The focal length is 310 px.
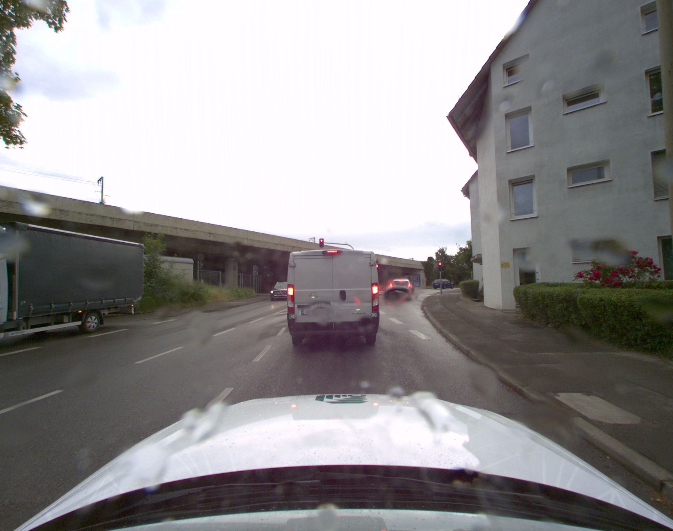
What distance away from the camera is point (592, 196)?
427 inches

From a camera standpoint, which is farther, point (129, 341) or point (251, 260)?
point (251, 260)

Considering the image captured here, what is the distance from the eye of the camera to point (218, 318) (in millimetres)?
13598

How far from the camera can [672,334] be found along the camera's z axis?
4.72 metres

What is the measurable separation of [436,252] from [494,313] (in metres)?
71.5

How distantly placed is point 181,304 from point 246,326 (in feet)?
32.8

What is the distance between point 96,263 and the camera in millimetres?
10497

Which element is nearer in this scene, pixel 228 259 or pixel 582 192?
pixel 582 192

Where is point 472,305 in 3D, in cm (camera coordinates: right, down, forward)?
(663, 193, 1508)

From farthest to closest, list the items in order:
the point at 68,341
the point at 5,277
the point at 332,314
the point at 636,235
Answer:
the point at 636,235 → the point at 68,341 → the point at 5,277 → the point at 332,314

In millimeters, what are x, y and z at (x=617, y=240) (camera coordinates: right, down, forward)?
(9383, -790, 10375)

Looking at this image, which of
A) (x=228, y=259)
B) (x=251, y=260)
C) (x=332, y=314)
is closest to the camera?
(x=332, y=314)

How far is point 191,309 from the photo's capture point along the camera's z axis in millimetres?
17747

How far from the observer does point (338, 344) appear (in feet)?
21.7

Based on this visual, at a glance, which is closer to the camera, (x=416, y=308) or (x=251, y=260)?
(x=416, y=308)

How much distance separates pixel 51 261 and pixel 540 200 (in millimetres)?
16260

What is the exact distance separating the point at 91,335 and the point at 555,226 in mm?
16421

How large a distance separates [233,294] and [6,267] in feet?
61.6

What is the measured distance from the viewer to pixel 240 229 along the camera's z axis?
1370 inches

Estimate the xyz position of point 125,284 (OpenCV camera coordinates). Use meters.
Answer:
(-8.07, 0.76, 11.86)

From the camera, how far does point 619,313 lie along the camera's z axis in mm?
5712

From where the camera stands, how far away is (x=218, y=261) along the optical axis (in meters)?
44.8

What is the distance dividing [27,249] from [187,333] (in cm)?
457
